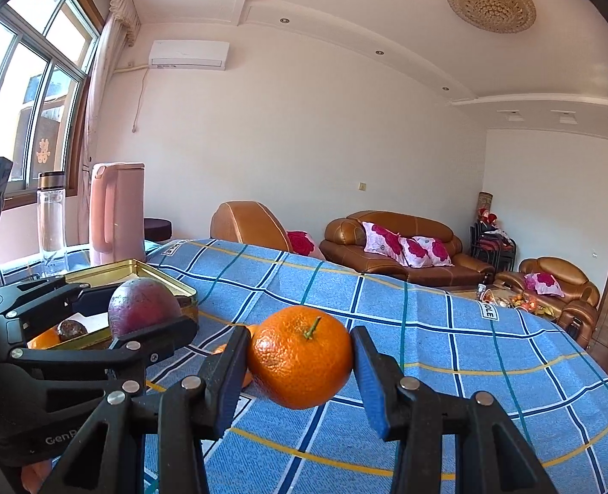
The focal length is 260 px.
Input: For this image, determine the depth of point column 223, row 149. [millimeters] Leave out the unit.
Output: 2343
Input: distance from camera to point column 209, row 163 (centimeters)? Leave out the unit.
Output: 233.2
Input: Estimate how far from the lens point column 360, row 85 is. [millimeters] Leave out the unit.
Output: 2628
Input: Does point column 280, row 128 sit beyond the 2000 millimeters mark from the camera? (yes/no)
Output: yes
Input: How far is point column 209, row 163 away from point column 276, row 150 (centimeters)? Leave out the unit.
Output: 68.3
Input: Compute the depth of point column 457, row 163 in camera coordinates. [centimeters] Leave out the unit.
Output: 339.4
